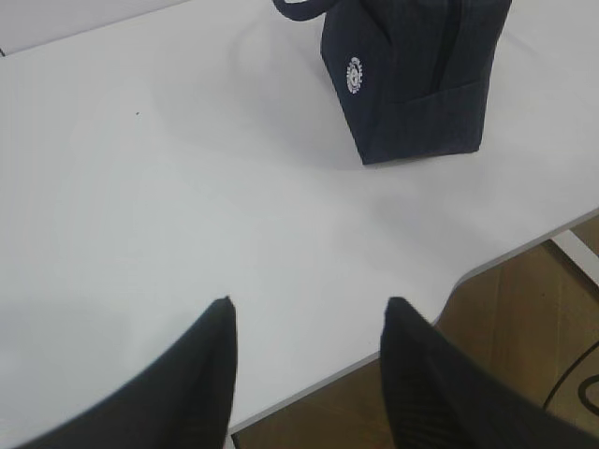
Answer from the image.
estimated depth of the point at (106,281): 15.9 inches
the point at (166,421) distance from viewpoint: 2.7 inches
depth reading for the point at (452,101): 14.8 inches
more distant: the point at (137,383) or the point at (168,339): the point at (168,339)
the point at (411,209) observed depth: 16.7 inches
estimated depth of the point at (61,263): 16.5 inches
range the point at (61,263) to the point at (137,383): 15.3 inches
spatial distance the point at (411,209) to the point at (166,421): 14.9 inches
